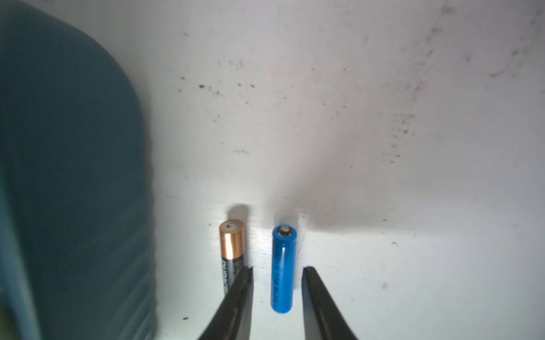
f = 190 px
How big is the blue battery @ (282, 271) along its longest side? 2.0 inches.
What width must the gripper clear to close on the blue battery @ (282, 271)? 0.5 inches.
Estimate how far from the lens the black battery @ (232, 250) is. 4.1 inches.
